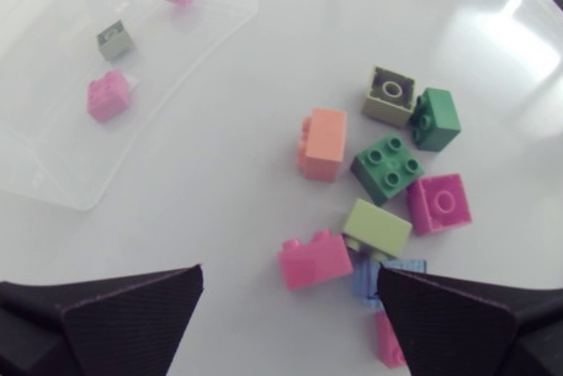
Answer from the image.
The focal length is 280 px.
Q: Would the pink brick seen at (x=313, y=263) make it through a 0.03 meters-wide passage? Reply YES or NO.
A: YES
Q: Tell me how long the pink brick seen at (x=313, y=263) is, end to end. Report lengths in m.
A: about 0.031 meters
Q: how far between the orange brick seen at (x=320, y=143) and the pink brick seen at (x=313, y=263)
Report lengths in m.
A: about 0.061 meters
